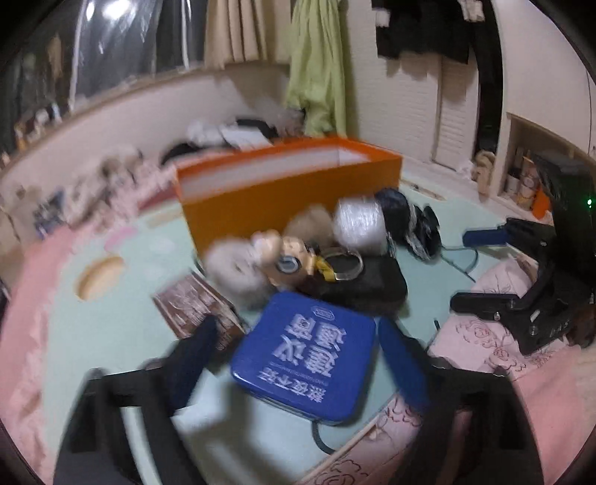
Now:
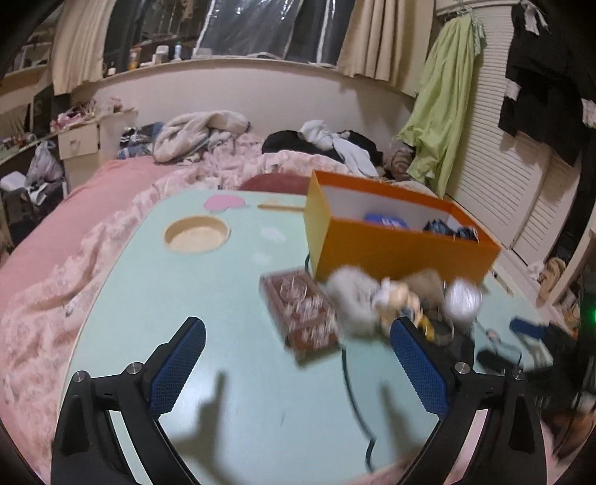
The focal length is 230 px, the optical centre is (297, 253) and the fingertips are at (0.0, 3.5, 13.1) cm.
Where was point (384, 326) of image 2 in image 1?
[276, 286]
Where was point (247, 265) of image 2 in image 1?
[145, 286]
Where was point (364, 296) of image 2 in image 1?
[244, 263]
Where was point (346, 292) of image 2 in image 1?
[223, 268]
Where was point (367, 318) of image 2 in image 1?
[253, 285]
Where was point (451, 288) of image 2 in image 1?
[337, 215]
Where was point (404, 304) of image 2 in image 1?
[280, 253]
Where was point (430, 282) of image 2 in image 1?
[312, 219]
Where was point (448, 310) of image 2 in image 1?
[343, 239]
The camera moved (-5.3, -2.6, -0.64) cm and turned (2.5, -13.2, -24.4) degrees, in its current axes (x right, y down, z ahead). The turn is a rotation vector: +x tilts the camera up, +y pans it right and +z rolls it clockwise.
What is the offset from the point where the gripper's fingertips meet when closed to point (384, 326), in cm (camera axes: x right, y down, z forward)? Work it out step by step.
Same point in image 1: (276, 286)
Lens distortion: too large to triangulate
Estimated depth ≈ 15.2 cm
Right of the camera ≈ 6.2 cm
Down from the camera ≈ 5.2 cm
From the fingertips = (right, down, depth) - fingertips = (6.2, 5.2, 15.2) - (0.0, 3.5, 13.1) = (6.2, 1.7, 2.1) cm
Between the fingers? no
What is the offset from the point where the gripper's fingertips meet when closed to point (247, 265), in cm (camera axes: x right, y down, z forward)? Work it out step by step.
Same point in image 1: (145, 286)
Lens distortion: too large to triangulate
Estimated depth ≈ 21.1 cm
Right of the camera = (x - centre x) × depth / focal length = (247 - 297) × 21.1 / 230 = -4.6 cm
Down from the camera = (y - centre y) × depth / focal length = (265 - 253) × 21.1 / 230 = 1.1 cm
From the fingertips = (right, down, depth) - fingertips = (-4.6, 1.1, 21.1) - (0.0, 3.5, 13.1) = (-4.6, -2.4, 8.0) cm
Between the fingers? no
